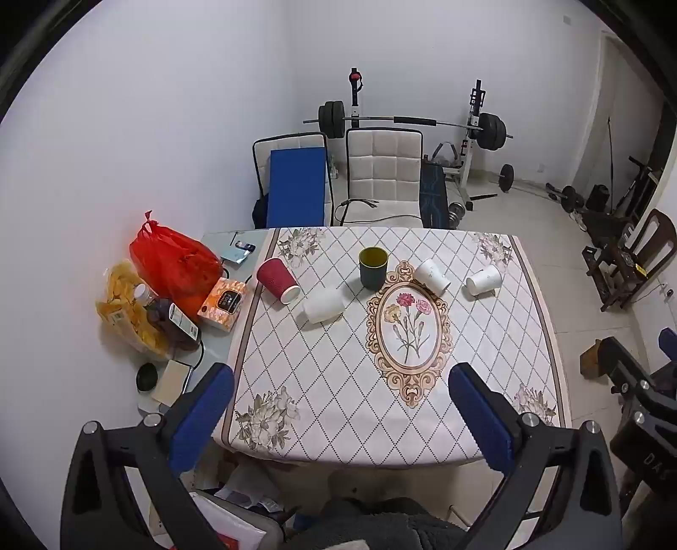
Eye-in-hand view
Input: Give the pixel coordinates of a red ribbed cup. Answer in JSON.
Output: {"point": [278, 280]}
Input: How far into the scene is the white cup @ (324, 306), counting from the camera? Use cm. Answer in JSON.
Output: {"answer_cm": 61.2}
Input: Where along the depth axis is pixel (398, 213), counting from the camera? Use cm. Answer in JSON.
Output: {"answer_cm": 132.1}
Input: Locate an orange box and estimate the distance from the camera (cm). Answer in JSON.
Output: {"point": [223, 303], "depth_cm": 63.3}
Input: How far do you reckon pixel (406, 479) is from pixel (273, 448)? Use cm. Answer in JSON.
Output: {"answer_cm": 80.1}
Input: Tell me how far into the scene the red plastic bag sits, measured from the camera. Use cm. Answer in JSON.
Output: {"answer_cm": 58.6}
